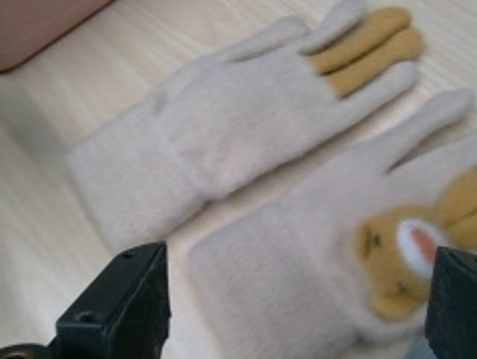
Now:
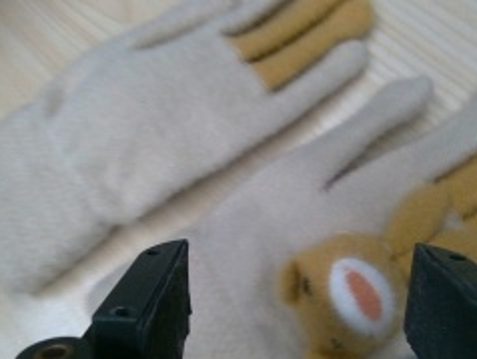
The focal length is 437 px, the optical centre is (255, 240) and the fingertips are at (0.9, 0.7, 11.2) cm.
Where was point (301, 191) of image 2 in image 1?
[366, 175]
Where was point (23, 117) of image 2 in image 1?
[135, 113]
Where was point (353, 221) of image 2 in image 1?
[411, 197]
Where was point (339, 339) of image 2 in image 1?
[404, 282]
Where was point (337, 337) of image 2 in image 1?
[403, 280]
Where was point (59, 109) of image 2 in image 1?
[163, 108]
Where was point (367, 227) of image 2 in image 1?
[423, 202]
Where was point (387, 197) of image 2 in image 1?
[439, 180]
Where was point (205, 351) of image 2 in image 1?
[290, 295]
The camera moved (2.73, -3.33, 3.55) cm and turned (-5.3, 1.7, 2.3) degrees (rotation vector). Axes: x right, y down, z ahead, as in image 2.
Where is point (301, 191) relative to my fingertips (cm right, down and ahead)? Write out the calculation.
Same point in image 1: (366, 175)
Lens distortion: small
Corrected for the turn = (366, 175) rotated by (5.3, -1.7, -2.3) degrees = (351, 129)
Parallax in y = 129 − 191 = -62 px
Pixels from centre = 129 − 240 = -111 px
Depth = (focal length × move down − pixels from centre × move ahead) ÷ parallax = (437 × (-3.33) − (-111) × 3.55) ÷ (-62) = (-1455.21 − (-394.05)) ÷ (-62) = -1061.16 ÷ (-62) = 17.1 cm
Right of the camera = (x − centre x) × depth ÷ focal length = (301 − 255) × 17.1 ÷ 437 = 1.8 cm
Down from the camera = (y − centre y) × depth ÷ focal length = (191 − 240) × 17.1 ÷ 437 = -1.9 cm
Offset = (right, down, depth) − fingertips = (1.8, -1.9, 17.1) − (0.9, 0.7, 11.2) = (0.9, -2.6, 5.9) cm
Would closing now pinch that exact spot? no
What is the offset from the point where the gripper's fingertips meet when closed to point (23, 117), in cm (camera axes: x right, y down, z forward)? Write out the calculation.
Same point in image 1: (135, 113)
Lens distortion: small
Corrected for the turn = (135, 113) rotated by (5.3, -1.7, -2.3) degrees = (111, 72)
Parallax in x = 111 − 23 = 88 px
Pixels from centre = 111 − 255 = -144 px
Depth = (focal length × move right − pixels from centre × move ahead) ÷ parallax = (437 × 2.73 − (-144) × 3.55) ÷ 88 = (1193.01 − (-511.2)) ÷ 88 = 1704.21 ÷ 88 = 19.4 cm
Right of the camera ≈ -10.5 cm
Down from the camera ≈ -5.5 cm
Offset = (right, down, depth) − fingertips = (-10.5, -5.5, 19.4) − (0.9, 0.7, 11.2) = (-11.4, -6.2, 8.2) cm
Would closing now pinch that exact spot? no
